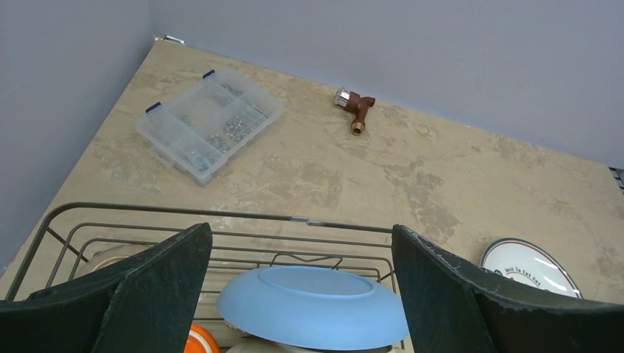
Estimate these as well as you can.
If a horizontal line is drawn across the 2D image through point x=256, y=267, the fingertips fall above it.
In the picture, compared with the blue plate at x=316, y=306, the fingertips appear higher.
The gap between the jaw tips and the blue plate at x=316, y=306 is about 14 cm.
